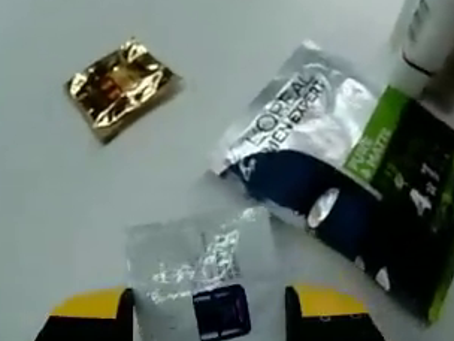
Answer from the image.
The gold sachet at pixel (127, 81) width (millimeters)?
approx. 61 mm
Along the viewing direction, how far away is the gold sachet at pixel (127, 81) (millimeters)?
approx. 200 mm
